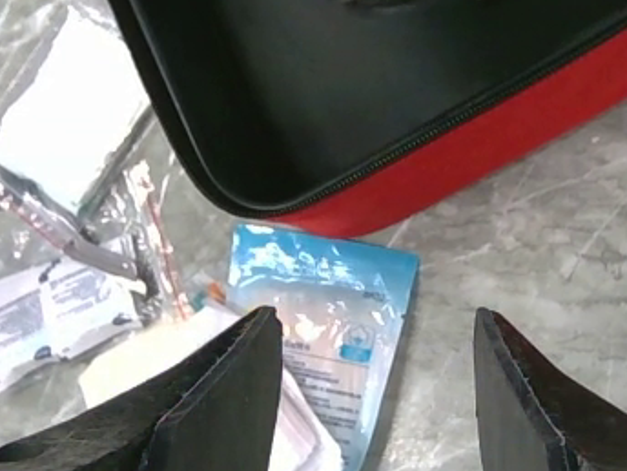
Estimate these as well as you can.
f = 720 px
The gripper's remaining advance to be level with the blue packet is eleven centimetres.
Aligning the TCP with the blue packet requires a shift to the left.
